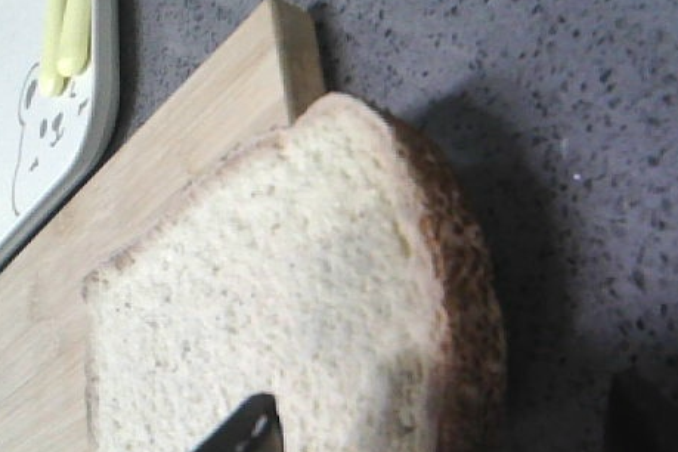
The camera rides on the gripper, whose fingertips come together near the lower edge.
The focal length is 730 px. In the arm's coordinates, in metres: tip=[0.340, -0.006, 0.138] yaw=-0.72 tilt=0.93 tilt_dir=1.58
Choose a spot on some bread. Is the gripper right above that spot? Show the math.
Bread: at (316, 275)
Where the gripper would land: (577, 440)
Gap right in the picture ~ -0.040 m
Gap up in the picture ~ 0.034 m
Picture right, in the arm's axes = (cos(yaw), sin(yaw)) = (cos(-0.72), sin(-0.72)) = (0.752, -0.659)
Picture up, in the arm's axes = (-sin(yaw), cos(yaw)) = (0.659, 0.752)
Move = gap right * picture right + gap up * picture up = -0.040 * (0.752, -0.659) + 0.034 * (0.659, 0.752) = (-0.008, 0.052) m
Target = tip + move = (0.340, -0.006) + (-0.008, 0.052) = (0.332, 0.046) m
Distance to move = sqrt((-0.008)**2 + 0.052**2) = 0.053 m
Lined up (within 0.02 m)? 0.053 >= 0.02, so no
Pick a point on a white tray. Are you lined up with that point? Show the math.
White tray: at (34, 145)
Where the gripper would land: (577, 440)
Gap right in the picture ~ -0.309 m
Gap up in the picture ~ 0.156 m
Picture right, in the arm's axes = (cos(yaw), sin(yaw)) = (cos(-0.72), sin(-0.72)) = (0.752, -0.659)
Picture up, in the arm's axes = (-sin(yaw), cos(yaw)) = (0.659, 0.752)
Move = gap right * picture right + gap up * picture up = -0.309 * (0.752, -0.659) + 0.156 * (0.659, 0.752) = (-0.130, 0.321) m
Target = tip + move = (0.340, -0.006) + (-0.130, 0.321) = (0.210, 0.315) m
Distance to move = sqrt((-0.130)**2 + 0.321**2) = 0.346 m
Lined up (within 0.02 m)? 0.346 >= 0.02, so no
